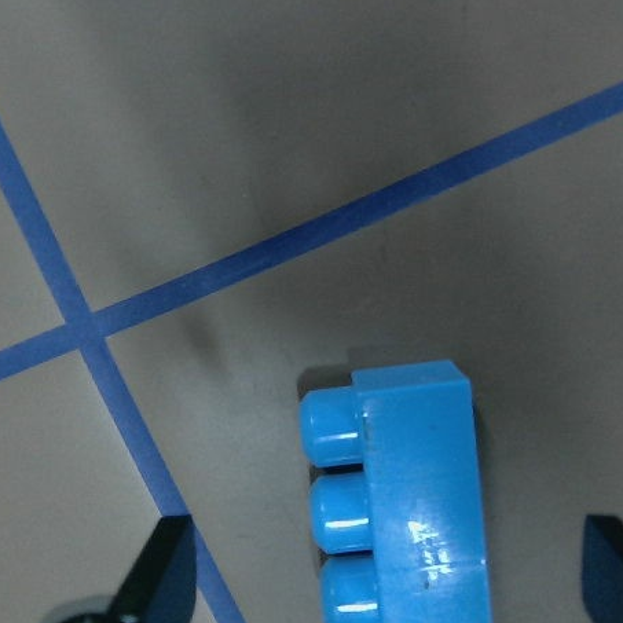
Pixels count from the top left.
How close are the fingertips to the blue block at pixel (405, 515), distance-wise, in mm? 26 mm
